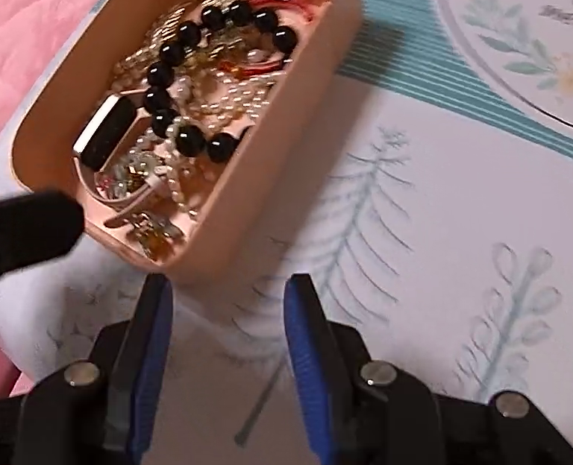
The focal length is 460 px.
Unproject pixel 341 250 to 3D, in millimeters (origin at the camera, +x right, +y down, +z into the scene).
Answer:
(25, 8, 205)

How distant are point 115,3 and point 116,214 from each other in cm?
12.4

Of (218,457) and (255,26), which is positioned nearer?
(218,457)

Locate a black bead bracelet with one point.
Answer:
(218, 36)

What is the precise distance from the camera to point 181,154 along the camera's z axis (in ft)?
0.681

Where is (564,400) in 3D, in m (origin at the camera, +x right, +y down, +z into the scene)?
(0.123, 0.077, 0.165)

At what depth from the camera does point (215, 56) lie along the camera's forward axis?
0.235m

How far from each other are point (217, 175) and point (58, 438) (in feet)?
0.576

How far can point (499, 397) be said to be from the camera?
0.259 ft

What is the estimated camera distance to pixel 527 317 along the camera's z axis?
0.180 m

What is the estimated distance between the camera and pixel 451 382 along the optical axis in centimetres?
17.9

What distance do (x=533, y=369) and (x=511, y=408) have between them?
11.9 cm

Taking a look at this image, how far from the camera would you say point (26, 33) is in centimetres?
49.6

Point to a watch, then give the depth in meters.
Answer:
[110,133], 0.227 meters

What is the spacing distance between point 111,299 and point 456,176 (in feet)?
0.589

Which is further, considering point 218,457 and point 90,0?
point 90,0

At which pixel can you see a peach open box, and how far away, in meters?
(330, 51), 0.215 meters

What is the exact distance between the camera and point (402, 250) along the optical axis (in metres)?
0.200

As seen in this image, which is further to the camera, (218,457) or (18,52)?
(18,52)

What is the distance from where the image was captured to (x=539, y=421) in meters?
0.072
